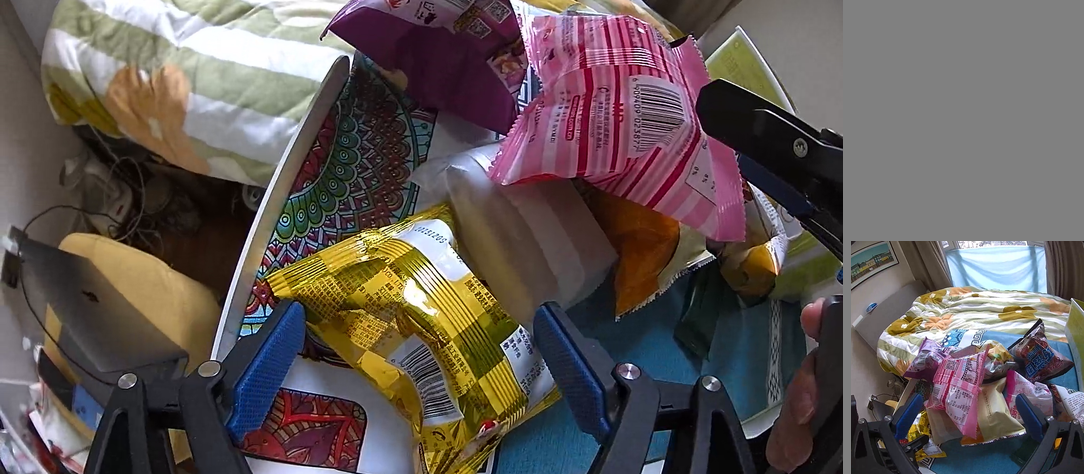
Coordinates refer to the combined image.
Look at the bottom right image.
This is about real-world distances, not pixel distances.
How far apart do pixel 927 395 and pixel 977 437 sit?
0.160 metres

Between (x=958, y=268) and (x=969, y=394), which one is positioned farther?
(x=958, y=268)

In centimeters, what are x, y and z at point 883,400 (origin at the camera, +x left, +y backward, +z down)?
(94.4, -88.2, 46.4)

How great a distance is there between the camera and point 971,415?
0.355 feet

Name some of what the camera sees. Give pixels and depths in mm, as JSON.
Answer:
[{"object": "snack packets", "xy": [961, 384], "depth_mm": 125}, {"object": "bed", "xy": [986, 309], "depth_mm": 783}]

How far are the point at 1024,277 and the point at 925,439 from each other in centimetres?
160.5

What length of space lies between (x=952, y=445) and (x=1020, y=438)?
124mm

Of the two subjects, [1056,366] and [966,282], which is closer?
[1056,366]

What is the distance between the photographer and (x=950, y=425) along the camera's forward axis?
0.152 metres

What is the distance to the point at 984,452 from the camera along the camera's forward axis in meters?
0.135

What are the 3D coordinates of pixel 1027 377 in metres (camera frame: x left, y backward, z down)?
(-0.109, -0.176, 0.034)

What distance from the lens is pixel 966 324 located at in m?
0.715

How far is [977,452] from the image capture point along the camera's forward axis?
0.137 meters

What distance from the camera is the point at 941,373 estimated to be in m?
0.143

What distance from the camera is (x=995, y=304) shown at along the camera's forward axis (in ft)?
2.535

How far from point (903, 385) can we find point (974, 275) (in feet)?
5.228

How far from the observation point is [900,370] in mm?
712

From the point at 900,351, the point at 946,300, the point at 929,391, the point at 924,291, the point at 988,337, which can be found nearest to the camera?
the point at 929,391
